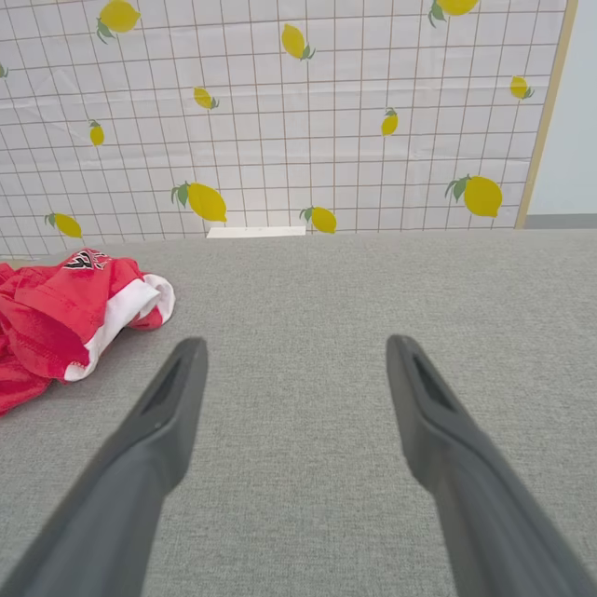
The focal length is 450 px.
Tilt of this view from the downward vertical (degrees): 53
